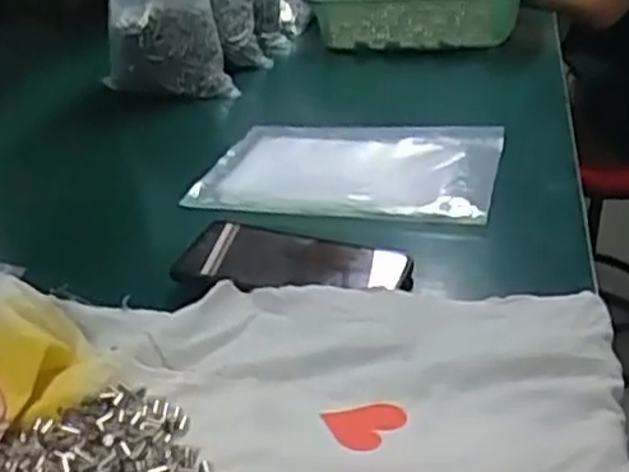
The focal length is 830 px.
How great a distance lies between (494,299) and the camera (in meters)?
0.562

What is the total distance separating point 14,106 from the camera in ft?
4.593

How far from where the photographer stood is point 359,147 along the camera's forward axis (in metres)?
0.802

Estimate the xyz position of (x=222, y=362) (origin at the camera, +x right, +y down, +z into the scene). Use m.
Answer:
(-0.057, 0.079, 0.517)

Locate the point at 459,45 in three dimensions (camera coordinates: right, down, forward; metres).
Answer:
(0.191, -0.249, 1.101)

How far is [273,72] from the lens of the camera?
1130 millimetres

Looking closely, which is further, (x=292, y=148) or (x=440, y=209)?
(x=292, y=148)

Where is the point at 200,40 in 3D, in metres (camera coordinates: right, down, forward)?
(-0.134, -0.231, 1.007)

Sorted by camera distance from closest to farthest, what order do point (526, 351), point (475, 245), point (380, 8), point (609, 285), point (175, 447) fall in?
point (175, 447) < point (526, 351) < point (475, 245) < point (380, 8) < point (609, 285)

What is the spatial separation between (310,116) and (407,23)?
0.201m

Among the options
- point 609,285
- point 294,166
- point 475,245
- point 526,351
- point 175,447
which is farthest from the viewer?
point 609,285

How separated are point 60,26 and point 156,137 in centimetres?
34.4

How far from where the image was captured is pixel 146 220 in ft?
3.677

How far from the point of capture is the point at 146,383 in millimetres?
504

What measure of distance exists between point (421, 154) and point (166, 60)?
1.202ft

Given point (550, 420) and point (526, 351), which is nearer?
point (550, 420)

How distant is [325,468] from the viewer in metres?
0.430

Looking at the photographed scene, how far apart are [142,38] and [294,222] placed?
1.238 feet

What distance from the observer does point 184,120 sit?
1016 mm

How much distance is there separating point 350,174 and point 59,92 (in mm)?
731

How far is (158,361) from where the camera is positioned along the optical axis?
0.523 meters

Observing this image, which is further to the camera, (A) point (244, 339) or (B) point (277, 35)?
(B) point (277, 35)

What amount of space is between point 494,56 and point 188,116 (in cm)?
41.4
